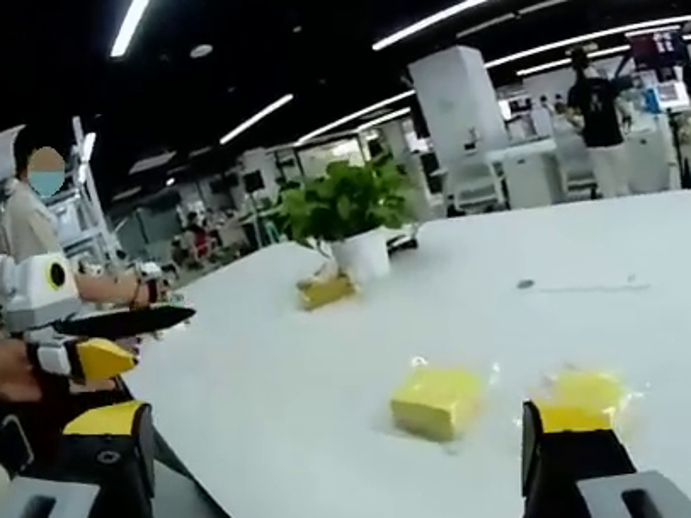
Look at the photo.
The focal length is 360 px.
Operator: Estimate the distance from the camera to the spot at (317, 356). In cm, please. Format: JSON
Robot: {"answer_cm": 63.7}
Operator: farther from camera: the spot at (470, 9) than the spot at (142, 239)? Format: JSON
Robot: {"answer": false}
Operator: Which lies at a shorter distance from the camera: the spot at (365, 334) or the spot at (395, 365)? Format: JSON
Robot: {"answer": "spot at (395, 365)"}
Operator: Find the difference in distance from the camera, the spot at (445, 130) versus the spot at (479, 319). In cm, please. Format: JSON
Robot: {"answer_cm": 486.6}
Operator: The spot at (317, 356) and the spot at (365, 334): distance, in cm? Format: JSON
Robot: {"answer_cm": 9.8}
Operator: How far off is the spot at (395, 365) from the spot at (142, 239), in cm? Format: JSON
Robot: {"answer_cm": 622.7}
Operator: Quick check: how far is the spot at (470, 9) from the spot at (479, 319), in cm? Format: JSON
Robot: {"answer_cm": 501.4}
